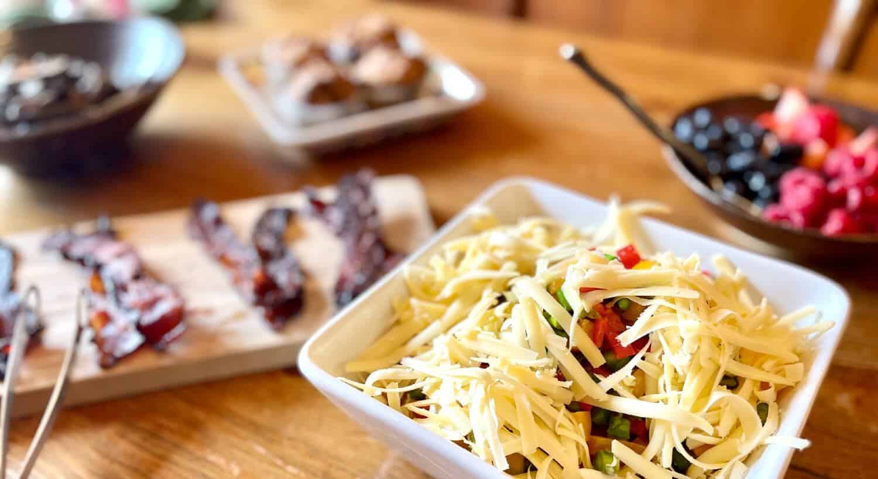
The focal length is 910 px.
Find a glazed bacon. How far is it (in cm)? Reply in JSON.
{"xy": [120, 294], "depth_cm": 57.7}
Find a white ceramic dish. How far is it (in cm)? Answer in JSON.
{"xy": [361, 125], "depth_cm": 72.8}
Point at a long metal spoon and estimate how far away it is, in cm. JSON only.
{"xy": [658, 129], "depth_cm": 63.5}
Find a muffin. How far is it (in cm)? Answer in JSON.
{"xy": [317, 95], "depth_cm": 74.4}
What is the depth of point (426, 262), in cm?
51.6
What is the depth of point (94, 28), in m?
0.81
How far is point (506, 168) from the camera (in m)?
0.73
